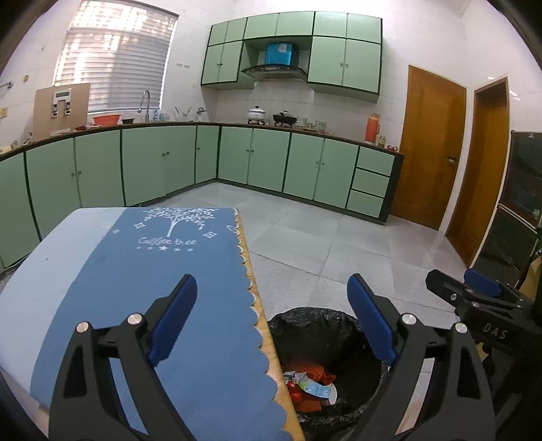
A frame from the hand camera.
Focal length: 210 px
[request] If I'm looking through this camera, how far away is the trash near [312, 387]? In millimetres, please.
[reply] Looks like 449 mm.
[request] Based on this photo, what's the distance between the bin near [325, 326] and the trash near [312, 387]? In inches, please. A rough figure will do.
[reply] Approximately 8 in.
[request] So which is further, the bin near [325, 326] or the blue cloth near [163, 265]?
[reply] The bin is further.
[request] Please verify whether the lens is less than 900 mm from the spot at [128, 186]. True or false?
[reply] false
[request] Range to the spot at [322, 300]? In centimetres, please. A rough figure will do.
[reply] Around 100 cm.
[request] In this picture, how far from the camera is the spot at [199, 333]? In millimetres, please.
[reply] Around 225 mm.
